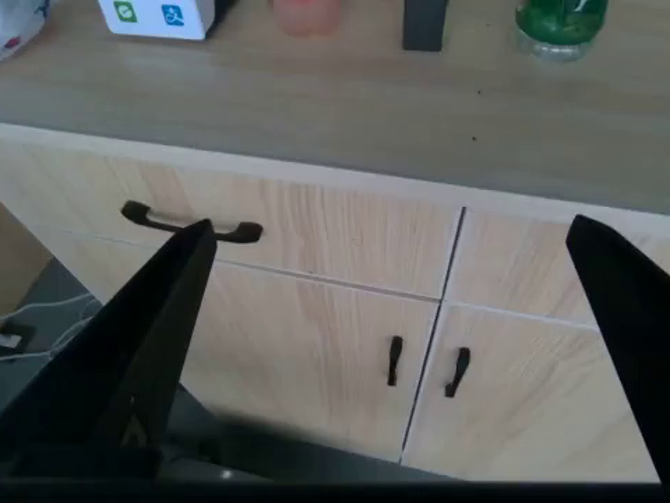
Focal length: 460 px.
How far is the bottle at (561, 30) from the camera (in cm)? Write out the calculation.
Real size ≈ 6.1 cm
Endpoints: (518, 30), (599, 30)
Apparent size = 599 - 518 = 81 px
Depth = focal length · real size / apparent size = 460 · 6.1 / 81 = 34.6 cm
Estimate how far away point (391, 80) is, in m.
0.37
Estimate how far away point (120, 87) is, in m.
0.38
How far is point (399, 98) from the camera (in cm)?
36.2
